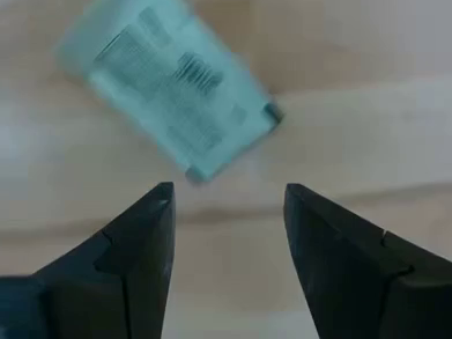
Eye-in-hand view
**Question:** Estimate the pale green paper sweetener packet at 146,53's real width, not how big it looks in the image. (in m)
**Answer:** Approximately 0.035 m

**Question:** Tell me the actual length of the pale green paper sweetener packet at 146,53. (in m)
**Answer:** Approximately 0.061 m

